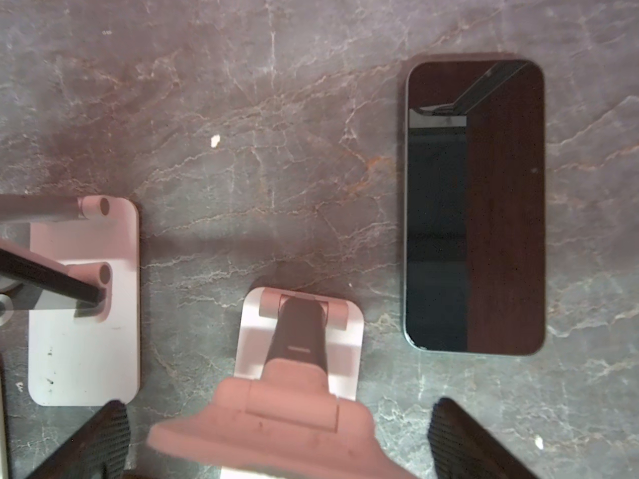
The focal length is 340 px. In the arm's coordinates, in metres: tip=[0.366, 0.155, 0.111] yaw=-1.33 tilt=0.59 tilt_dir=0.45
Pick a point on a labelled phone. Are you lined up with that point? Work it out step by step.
Labelled phone: at (473, 298)
Where the gripper would land: (270, 421)
Error right in the image ≈ 0.094 m
Error up in the image ≈ 0.024 m
Image right, in the arm's axes = (cos(yaw), sin(yaw)) = (cos(-1.33), sin(-1.33)) = (0.238, -0.971)
Image up, in the arm's axes = (-sin(yaw), cos(yaw)) = (0.971, 0.238)
Move = error right × image right + error up × image up = 0.094 × (0.238, -0.971) + 0.024 × (0.971, 0.238) = (0.046, -0.086) m
New position = tip + move = (0.366, 0.155) + (0.046, -0.086) = (0.412, 0.069) m
Distance to move = √(0.046² + (-0.086)²) = 0.098 m
Lined up (within 0.02 m)? 0.098 ≥ 0.02, so no
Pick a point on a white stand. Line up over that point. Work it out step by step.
White stand: at (84, 352)
Where the gripper would land: (270, 421)
Error right in the image ≈ -0.120 m
Error up in the image ≈ -0.007 m (measured parallel to the ground, though from here the point appears above the landing spot)
Image right, in the arm's axes = (cos(yaw), sin(yaw)) = (cos(-1.33), sin(-1.33)) = (0.238, -0.971)
Image up, in the arm's axes = (-sin(yaw), cos(yaw)) = (0.971, 0.238)
Move = error right × image right + error up × image up = -0.120 × (0.238, -0.971) + (-0.007) × (0.971, 0.238) = (-0.035, 0.115) m
New position = tip + move = (0.366, 0.155) + (-0.035, 0.115) = (0.331, 0.270) m
Distance to move = √((-0.035)² + 0.115²) = 0.120 m
Lined up already (within 0.02 m)? 0.120 ≥ 0.02, so no
